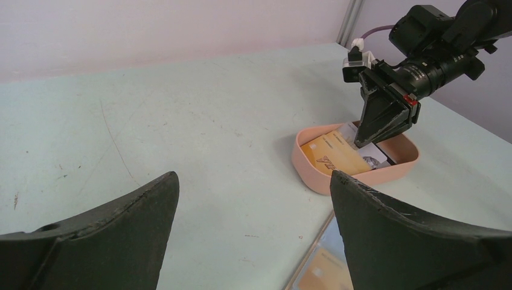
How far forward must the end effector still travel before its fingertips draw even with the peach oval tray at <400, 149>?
17.6 centimeters in the pointing direction.
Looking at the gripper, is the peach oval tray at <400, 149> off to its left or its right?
Right, judging by the image.
